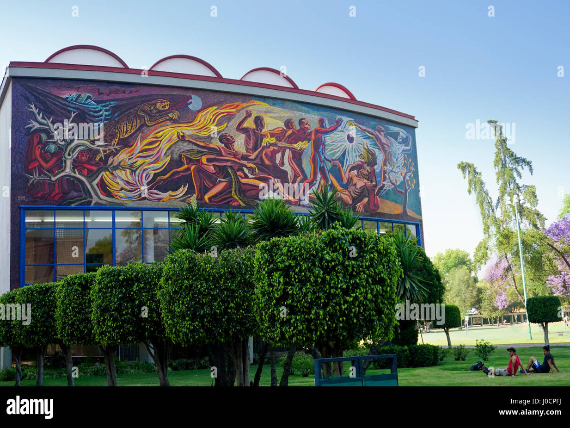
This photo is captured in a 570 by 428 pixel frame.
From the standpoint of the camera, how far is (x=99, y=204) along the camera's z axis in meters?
35.2

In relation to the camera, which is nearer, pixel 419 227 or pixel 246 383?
pixel 246 383

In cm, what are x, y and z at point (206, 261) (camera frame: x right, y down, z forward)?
(-258, 157, 1799)

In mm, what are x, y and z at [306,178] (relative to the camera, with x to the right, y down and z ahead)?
(1553, -2600, 39847)

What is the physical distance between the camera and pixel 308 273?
50.3ft

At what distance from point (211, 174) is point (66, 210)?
31.5 ft

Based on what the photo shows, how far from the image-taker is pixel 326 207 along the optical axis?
19722 millimetres

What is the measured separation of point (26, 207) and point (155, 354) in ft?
59.1

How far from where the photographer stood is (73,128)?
3516 cm

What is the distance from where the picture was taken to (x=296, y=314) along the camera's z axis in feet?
50.4

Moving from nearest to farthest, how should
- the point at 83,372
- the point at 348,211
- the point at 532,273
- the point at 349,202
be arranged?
the point at 348,211 → the point at 83,372 → the point at 349,202 → the point at 532,273

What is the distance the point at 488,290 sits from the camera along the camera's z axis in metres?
73.2

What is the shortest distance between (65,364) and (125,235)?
9079 millimetres

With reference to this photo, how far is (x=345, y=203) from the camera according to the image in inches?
1613

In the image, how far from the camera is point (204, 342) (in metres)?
18.4

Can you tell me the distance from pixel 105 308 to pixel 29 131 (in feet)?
64.0

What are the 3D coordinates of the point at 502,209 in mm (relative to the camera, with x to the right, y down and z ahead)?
(22034, -469, 55265)

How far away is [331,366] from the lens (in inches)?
690

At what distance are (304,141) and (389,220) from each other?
31.8 ft

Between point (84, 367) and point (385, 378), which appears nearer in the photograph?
point (385, 378)

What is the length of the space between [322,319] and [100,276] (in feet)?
31.7

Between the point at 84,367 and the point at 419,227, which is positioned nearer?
the point at 84,367
